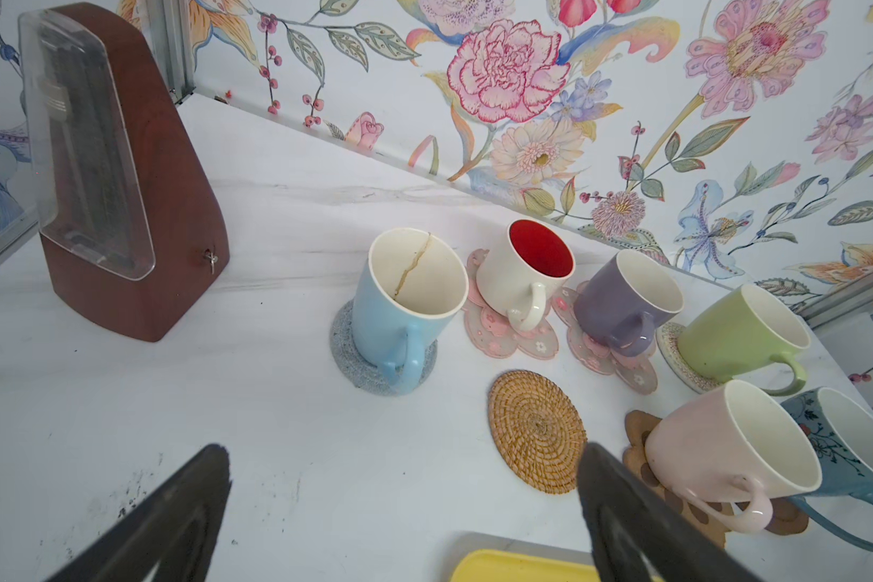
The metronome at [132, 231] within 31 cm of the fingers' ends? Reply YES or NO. YES
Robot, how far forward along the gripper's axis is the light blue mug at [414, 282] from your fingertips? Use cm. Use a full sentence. The forward distance from the fingertips along the tool axis to the light blue mug at [414, 282] is 23.1 cm.
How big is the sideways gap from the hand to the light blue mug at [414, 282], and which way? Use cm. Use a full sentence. The lateral move that lines the hand up with the light blue mug at [414, 282] is 1.3 cm to the right.
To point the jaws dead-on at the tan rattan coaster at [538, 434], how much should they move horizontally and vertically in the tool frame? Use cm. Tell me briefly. You'd move 13.2 cm to the right and 20.5 cm down.
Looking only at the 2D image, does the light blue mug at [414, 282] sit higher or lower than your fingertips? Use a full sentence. In the 2D image, the light blue mug at [414, 282] appears higher than the fingertips.
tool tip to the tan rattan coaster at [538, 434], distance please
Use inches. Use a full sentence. From the fingertips, the distance to the tan rattan coaster at [538, 434] comes to 11.8 in.
